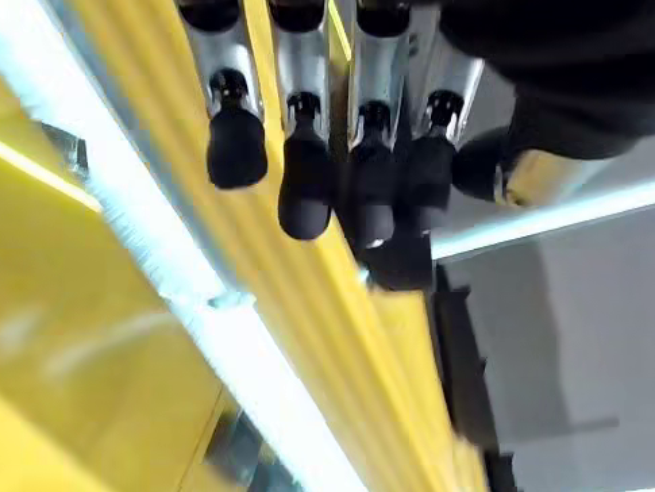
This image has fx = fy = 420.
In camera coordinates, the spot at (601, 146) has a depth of 7.5 centimetres.
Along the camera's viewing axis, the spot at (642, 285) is 96.7 centimetres out.
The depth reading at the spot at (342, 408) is 28.2 centimetres.
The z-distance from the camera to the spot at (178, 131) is 21.0 centimetres.
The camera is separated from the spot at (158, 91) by 20.2 centimetres.
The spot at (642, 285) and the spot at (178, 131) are 111.3 centimetres apart.
